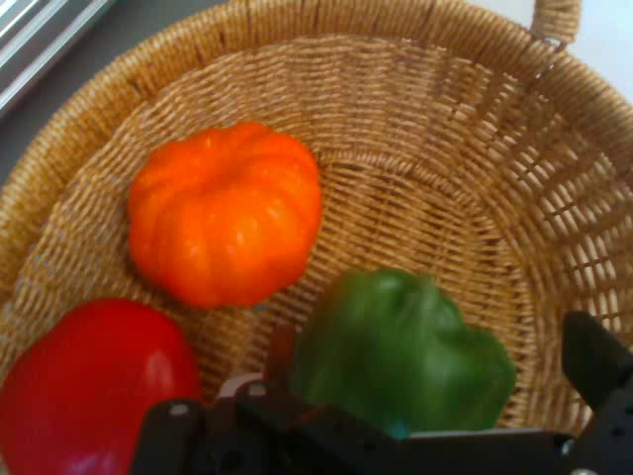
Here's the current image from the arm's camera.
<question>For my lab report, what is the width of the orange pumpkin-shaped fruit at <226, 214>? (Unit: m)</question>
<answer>0.074 meters</answer>
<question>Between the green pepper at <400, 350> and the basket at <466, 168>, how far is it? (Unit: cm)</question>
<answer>I get 12.0 centimeters.</answer>
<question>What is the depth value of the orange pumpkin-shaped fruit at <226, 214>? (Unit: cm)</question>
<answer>I'd say 21.4 centimeters.</answer>
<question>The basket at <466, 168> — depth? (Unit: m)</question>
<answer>I'd estimate 0.280 meters.</answer>
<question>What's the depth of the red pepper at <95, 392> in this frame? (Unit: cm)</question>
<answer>Approximately 20.0 centimeters.</answer>
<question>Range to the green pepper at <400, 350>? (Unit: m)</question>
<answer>Roughly 0.191 meters.</answer>
